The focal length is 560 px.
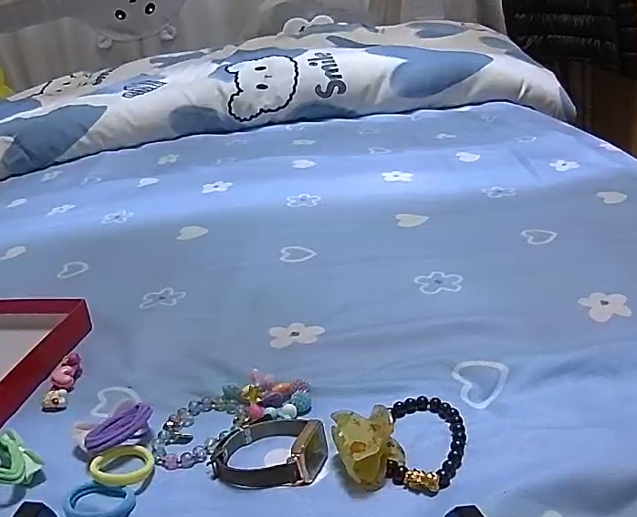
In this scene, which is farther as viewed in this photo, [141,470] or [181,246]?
[181,246]

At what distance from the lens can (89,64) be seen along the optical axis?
5.377 ft

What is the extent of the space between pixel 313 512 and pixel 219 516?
1.87 inches

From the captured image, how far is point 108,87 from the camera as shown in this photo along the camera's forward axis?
121.0cm

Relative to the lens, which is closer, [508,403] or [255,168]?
[508,403]

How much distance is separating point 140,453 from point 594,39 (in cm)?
215.8

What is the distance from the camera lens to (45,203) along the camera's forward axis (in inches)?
32.86

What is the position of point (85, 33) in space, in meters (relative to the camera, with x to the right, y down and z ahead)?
(-0.707, -0.752, 1.595)

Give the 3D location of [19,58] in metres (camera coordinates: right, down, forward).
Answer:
(-0.955, -0.712, 1.611)

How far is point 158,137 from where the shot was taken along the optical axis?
1.100 meters

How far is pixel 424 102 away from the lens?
114.3cm

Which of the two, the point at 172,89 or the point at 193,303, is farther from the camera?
the point at 172,89

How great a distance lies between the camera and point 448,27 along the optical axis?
1.413 metres

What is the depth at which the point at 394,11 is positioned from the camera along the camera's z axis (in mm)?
1641

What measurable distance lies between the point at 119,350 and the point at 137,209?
35.4 centimetres

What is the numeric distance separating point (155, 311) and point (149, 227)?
0.222 m

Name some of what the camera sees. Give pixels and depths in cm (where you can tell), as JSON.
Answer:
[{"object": "pink hair clip", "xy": [65, 381], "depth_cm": 37.4}, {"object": "dark bead bracelet", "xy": [434, 445]}, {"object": "watch", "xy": [275, 454], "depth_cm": 29.9}]

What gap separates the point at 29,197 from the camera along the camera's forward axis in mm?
891
